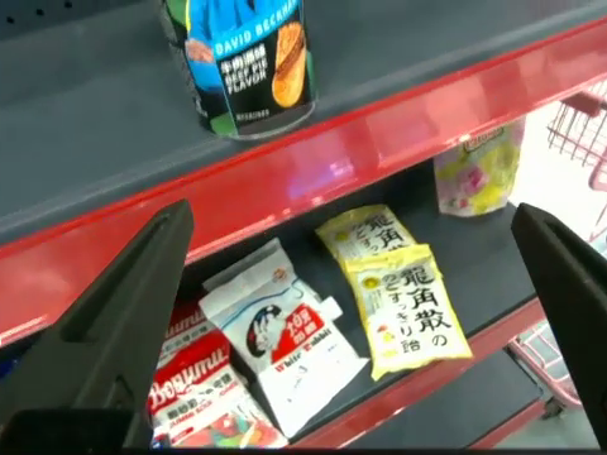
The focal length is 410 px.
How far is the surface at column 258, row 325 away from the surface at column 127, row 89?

roughly 14.1in

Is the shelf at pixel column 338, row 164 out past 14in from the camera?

no

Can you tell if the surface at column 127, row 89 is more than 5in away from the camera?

yes

